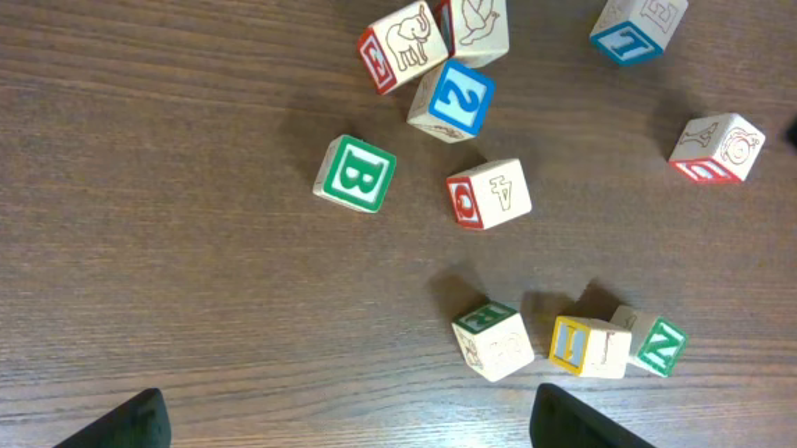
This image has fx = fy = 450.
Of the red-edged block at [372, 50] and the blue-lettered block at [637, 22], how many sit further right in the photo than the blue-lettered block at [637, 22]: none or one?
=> none
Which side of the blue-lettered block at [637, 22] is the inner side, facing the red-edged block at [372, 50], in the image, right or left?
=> left
